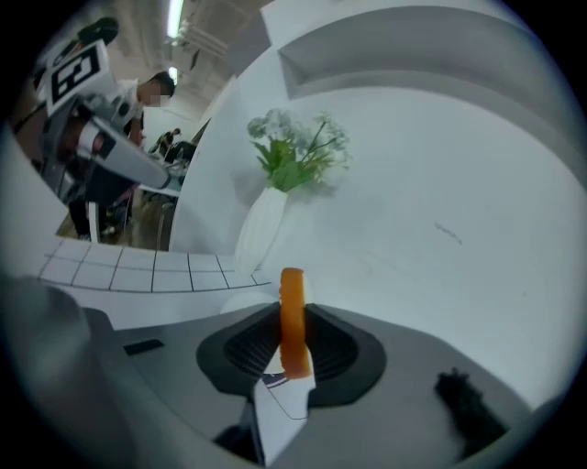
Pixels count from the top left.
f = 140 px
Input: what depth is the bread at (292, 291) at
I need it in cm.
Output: 11.1 cm
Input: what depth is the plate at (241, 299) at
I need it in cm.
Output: 22.4 cm
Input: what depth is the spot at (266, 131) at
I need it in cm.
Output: 18.6 cm
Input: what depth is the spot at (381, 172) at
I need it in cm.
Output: 20.8 cm
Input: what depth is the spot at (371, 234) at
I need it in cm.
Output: 20.9 cm
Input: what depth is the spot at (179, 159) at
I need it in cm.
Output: 122.4 cm
